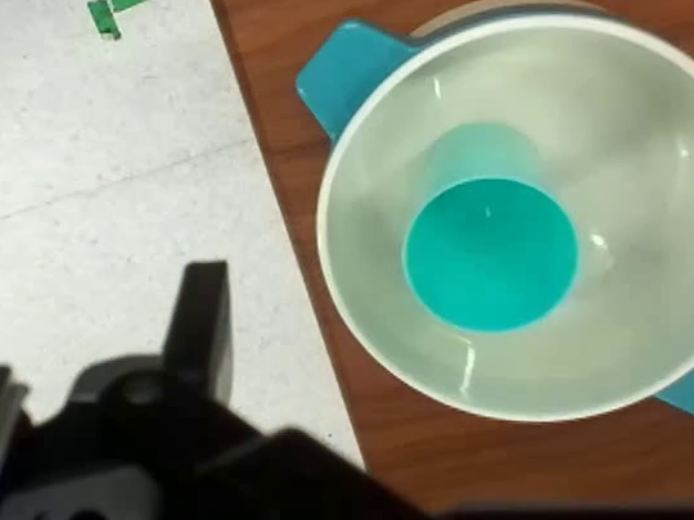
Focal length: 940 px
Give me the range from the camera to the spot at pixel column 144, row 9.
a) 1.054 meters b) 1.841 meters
a)
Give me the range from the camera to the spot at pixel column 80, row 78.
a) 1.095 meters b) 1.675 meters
a)
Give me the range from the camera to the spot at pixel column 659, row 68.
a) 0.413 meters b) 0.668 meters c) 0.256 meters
c)
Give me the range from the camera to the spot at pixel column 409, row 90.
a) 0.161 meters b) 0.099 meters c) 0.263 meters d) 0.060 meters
c)
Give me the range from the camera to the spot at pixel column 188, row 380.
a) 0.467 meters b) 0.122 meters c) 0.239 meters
b)
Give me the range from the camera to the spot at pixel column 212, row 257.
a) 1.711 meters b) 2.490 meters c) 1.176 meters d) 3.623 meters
c)
